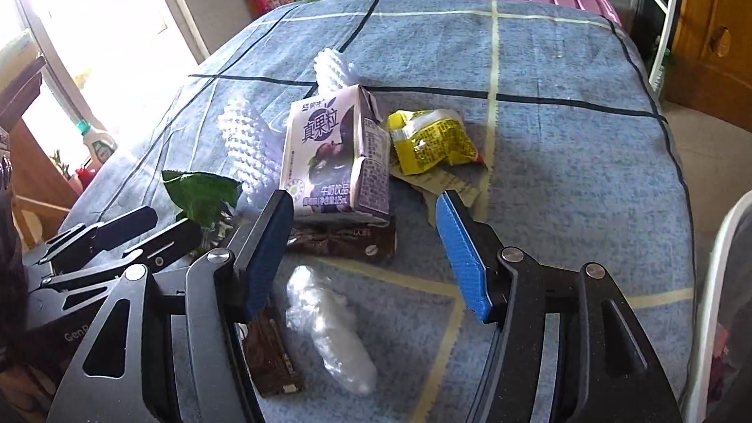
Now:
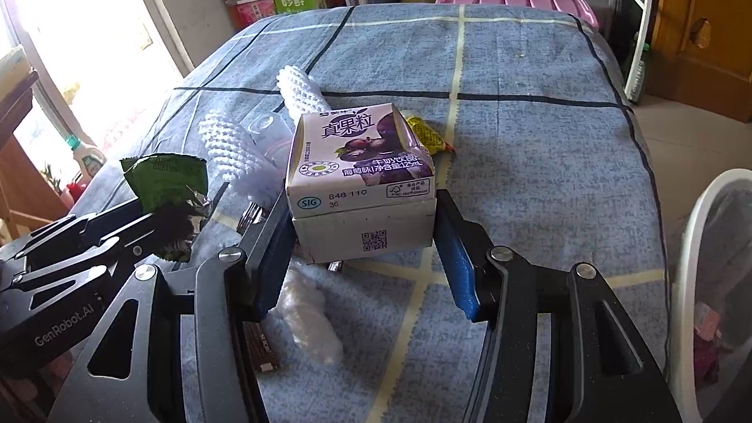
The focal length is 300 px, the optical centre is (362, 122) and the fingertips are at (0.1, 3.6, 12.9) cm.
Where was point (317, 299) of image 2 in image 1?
[348, 317]
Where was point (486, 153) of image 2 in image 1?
[529, 159]
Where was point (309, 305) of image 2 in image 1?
[341, 327]
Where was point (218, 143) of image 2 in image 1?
[236, 140]
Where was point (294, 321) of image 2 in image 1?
[326, 346]
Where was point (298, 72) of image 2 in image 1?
[337, 58]
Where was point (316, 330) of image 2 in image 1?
[349, 355]
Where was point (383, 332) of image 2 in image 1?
[420, 353]
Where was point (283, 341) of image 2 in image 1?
[308, 361]
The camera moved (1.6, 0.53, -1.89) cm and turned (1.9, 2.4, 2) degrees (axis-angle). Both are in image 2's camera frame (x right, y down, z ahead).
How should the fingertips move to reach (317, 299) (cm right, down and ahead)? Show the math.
Same point in image 1: (348, 317)
Lens distortion: too large to triangulate
Estimated depth ~ 13.4 cm
Right of the camera ~ -2.3 cm
Down from the camera ~ 9.1 cm
Offset = (right, down, depth) - fingertips = (-2.3, 9.1, 13.4) - (0.1, 3.6, 12.9) = (-2.4, 5.5, 0.5) cm
Is that point where the fingertips would close? no
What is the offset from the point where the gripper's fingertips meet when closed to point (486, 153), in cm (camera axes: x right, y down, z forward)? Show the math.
Same point in image 1: (529, 159)
Lens distortion: too large to triangulate
Estimated depth ~ 19.7 cm
Right of the camera ~ 8.7 cm
Down from the camera ~ 2.1 cm
Offset = (right, down, depth) - fingertips = (8.7, 2.1, 19.7) - (0.1, 3.6, 12.9) = (8.6, -1.5, 6.8) cm
Is that point where the fingertips would close? no
